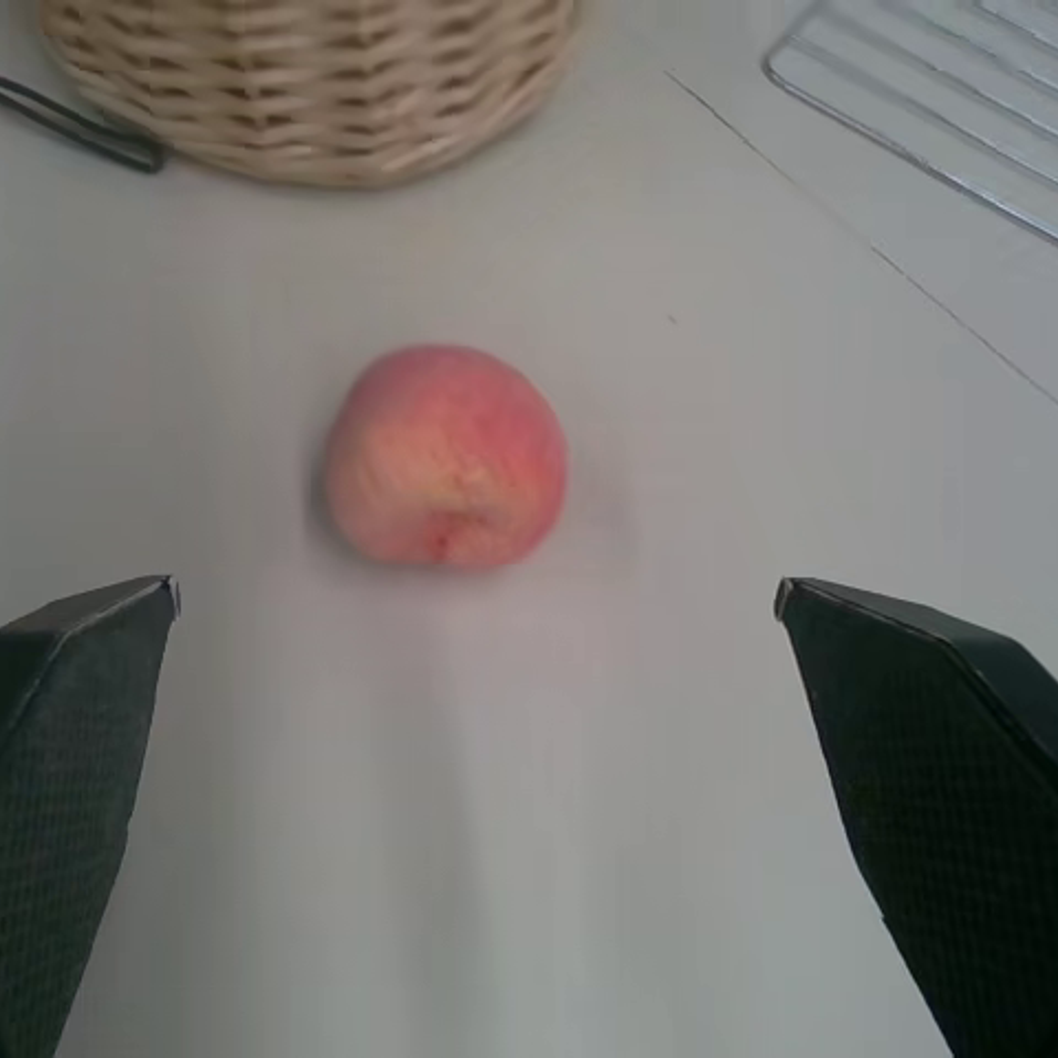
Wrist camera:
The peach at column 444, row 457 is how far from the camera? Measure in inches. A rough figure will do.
Close to 8 inches.

